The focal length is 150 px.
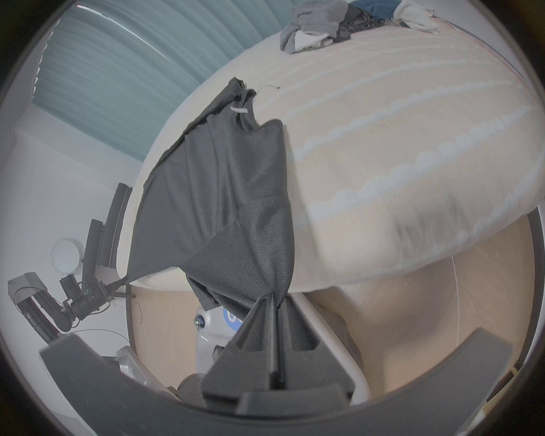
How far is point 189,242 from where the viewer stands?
0.189 metres

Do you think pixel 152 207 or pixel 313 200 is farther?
pixel 152 207

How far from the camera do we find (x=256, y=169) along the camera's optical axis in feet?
0.507

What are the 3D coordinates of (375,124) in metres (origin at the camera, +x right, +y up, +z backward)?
(0.107, 0.096, -0.116)

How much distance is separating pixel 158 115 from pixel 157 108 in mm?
102

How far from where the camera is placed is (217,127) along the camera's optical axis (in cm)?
24.8

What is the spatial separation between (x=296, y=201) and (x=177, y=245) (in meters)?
0.195

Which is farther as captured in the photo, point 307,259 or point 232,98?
point 232,98

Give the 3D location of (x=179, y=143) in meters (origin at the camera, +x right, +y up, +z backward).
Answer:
(-0.286, 0.231, -0.378)

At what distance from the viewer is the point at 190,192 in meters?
0.226

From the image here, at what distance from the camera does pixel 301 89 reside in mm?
189

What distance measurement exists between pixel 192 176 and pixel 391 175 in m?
0.271

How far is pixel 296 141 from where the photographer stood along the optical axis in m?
0.160

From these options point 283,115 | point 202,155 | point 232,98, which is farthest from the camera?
point 232,98

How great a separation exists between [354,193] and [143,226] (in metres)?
0.480

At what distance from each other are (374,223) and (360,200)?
0.072 ft

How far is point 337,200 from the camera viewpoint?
0.391 ft

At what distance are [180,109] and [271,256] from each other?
1358mm

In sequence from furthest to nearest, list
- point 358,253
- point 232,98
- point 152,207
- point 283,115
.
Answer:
1. point 152,207
2. point 232,98
3. point 283,115
4. point 358,253

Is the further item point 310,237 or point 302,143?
point 302,143

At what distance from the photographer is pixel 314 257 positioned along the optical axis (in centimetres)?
12.0

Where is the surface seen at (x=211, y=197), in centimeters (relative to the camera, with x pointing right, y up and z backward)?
(-8.0, 2.7, -18.6)

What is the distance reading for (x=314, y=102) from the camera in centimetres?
16.6
